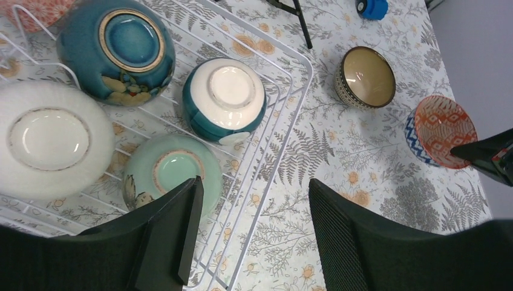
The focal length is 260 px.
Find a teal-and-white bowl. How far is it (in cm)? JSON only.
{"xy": [223, 93], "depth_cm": 30.4}
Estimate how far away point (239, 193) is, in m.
0.371
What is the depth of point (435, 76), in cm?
59.3
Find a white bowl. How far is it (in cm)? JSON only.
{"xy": [55, 124], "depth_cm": 21.8}
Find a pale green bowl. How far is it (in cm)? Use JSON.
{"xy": [172, 159], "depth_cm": 26.7}
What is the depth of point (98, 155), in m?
0.251
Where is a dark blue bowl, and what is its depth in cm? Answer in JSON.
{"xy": [114, 42], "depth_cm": 24.9}
